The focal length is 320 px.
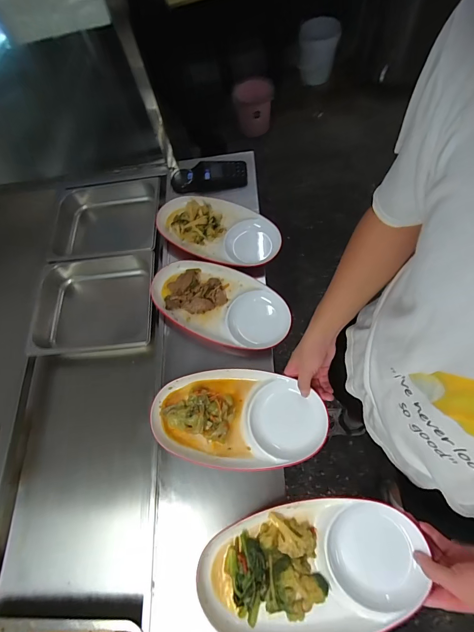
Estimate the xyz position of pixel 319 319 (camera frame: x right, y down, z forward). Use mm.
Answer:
(138, 4, 559)

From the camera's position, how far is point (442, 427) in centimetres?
37.1

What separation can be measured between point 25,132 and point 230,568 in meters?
1.666

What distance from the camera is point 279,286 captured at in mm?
1605

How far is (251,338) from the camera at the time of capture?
71.0cm

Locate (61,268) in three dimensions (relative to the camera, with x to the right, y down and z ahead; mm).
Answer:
(-481, -133, 861)

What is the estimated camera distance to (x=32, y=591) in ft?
2.105

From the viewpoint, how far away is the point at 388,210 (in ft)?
1.362

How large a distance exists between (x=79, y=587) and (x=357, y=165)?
6.534 feet

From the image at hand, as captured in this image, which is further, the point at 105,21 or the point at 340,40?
the point at 340,40

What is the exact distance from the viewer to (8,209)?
1.041m

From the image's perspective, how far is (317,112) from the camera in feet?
6.229

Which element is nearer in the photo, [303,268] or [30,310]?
[30,310]

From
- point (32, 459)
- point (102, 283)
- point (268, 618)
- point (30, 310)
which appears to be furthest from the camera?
point (30, 310)

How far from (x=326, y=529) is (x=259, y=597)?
144 millimetres

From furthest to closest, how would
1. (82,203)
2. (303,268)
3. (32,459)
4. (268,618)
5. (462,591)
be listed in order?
(303,268) > (82,203) > (32,459) > (268,618) > (462,591)

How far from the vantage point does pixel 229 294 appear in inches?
30.41

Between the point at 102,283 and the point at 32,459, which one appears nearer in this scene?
the point at 32,459

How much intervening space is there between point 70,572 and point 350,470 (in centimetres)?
98.9

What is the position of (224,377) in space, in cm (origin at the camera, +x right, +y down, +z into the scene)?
(-2.7, 12.3, 66.3)

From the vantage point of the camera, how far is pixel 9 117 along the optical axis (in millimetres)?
1245

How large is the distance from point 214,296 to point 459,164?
0.560 metres

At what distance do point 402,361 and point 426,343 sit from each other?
64 mm
